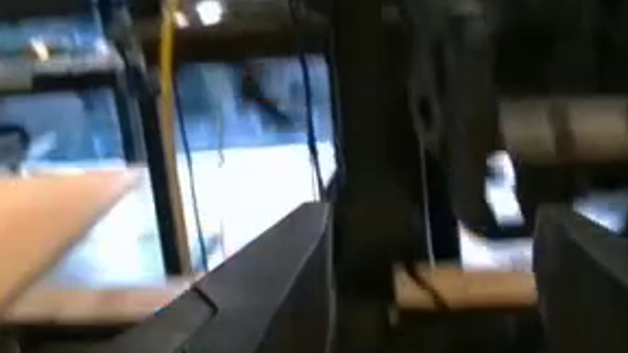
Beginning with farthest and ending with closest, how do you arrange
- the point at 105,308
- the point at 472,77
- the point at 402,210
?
the point at 105,308 → the point at 402,210 → the point at 472,77

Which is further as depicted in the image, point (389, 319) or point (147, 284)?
point (147, 284)

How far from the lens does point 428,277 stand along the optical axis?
2.450 ft

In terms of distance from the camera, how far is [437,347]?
0.63 meters

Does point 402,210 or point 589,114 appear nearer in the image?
point 589,114

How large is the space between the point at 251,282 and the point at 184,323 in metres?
0.01

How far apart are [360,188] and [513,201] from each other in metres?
0.42

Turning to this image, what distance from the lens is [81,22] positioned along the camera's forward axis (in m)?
3.35

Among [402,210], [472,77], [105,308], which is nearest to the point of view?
[472,77]

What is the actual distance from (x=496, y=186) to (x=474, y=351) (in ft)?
1.60

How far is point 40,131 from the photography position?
10.212 feet

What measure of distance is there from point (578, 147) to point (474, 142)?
0.03 metres

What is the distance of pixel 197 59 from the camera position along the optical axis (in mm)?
945

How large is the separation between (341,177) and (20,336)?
385 mm

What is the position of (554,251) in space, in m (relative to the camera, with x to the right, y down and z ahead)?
(0.033, 0.010, 0.096)

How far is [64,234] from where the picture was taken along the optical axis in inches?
40.89

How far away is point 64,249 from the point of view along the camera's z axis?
39.57 inches

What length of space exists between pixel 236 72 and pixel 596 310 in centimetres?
89.3

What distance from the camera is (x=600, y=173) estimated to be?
16.9 centimetres

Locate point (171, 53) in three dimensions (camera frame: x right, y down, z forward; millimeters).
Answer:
(-189, -165, 941)

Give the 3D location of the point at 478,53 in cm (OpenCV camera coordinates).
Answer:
(3.7, -2.8, 15.6)

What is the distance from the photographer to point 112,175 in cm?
128.0

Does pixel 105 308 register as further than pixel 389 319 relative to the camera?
Yes
